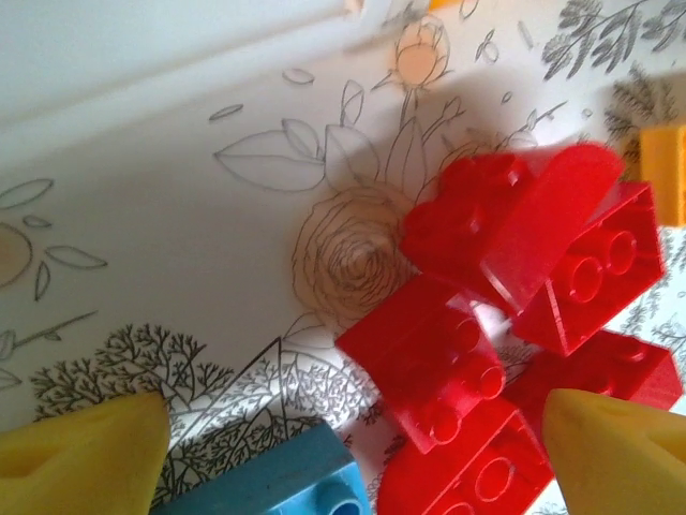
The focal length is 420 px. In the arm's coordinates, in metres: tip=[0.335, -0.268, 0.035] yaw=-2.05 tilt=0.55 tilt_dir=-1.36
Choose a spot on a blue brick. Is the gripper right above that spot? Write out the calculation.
Blue brick: pixel (284, 484)
Going straight down, the gripper lands at: (323, 381)
Offset right in the image: about -0.015 m
Offset up in the image: about -0.016 m
Image right, in the arm's axes = (cos(yaw), sin(yaw)) = (cos(-2.05), sin(-2.05)) = (-0.461, -0.887)
Image up, in the arm's axes = (-sin(yaw), cos(yaw)) = (0.887, -0.461)
Move = offset right * image right + offset up * image up = -0.015 * (-0.461, -0.887) + (-0.016) * (0.887, -0.461) = (-0.007, 0.021) m
Goal = tip + move = (0.335, -0.268) + (-0.007, 0.021) = (0.328, -0.247) m
Distance to move = sqrt((-0.007)^2 + 0.021^2) = 0.022 m
Lined up (within 0.02 m)? 0.022 >= 0.02, so no
